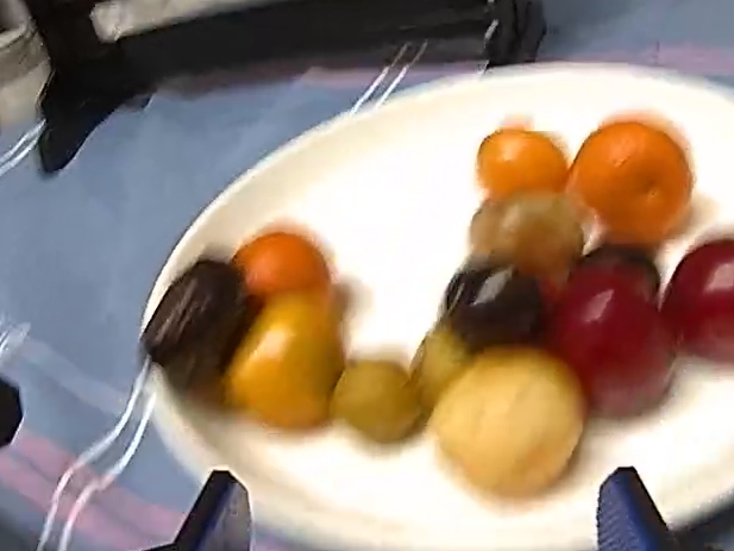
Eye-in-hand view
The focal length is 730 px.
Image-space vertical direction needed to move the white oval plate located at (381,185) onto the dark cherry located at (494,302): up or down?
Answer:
Down.
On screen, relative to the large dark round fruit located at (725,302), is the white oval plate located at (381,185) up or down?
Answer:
Up.
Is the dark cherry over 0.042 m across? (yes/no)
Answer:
No.
